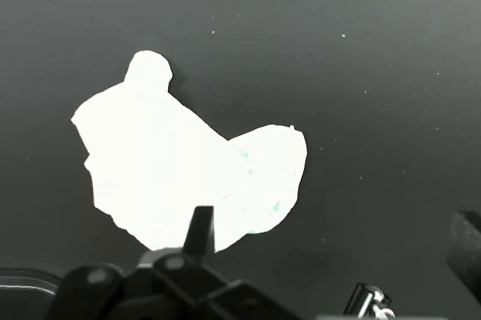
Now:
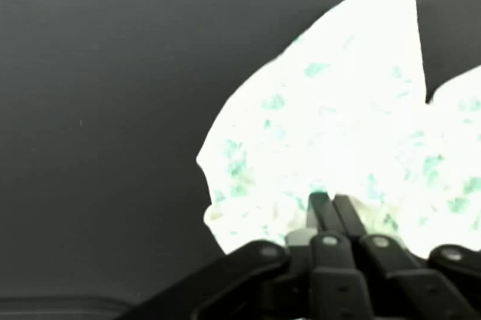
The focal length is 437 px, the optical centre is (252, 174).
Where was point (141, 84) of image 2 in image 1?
[62, 141]
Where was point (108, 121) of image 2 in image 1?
[42, 160]
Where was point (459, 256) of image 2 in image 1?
on the gripper
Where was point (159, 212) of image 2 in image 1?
[73, 215]
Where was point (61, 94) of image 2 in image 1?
[15, 143]
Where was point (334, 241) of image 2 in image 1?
on the gripper
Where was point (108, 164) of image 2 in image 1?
[41, 184]
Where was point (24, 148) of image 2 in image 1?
out of view
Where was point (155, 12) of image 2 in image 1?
[69, 104]
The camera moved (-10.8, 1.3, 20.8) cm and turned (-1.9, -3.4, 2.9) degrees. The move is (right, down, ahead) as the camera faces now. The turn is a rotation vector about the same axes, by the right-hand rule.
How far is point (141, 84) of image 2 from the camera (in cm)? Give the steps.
In image 1: (62, 141)
Lens distortion: small
Corrected for the turn = (62, 141) rotated by (1.9, 3.4, -2.9) degrees = (90, 136)
Disparity in y = 136 - 84 = 52 px
Pixels from centre = 136 - 174 = -38 px
Depth = (focal length * move down - pixels from centre * move ahead) / disparity = (437 * 1.3 - (-38) * 20.8) / 52 = (568.1 - (-790.4)) / 52 = 1358.5 / 52 = 26.1 cm
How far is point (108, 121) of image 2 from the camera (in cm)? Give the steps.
In image 1: (42, 160)
Lens distortion: small
Corrected for the turn = (42, 160) rotated by (1.9, 3.4, -2.9) degrees = (72, 156)
Disparity in x = 72 - 108 = -36 px
Pixels from centre = 72 - 252 = -180 px
Depth = (focal length * move right - pixels from centre * move ahead) / disparity = (437 * (-10.8) - (-180) * 20.8) / (-36) = (-4719.6 - (-3744)) / (-36) = -975.6 / (-36) = 27.1 cm
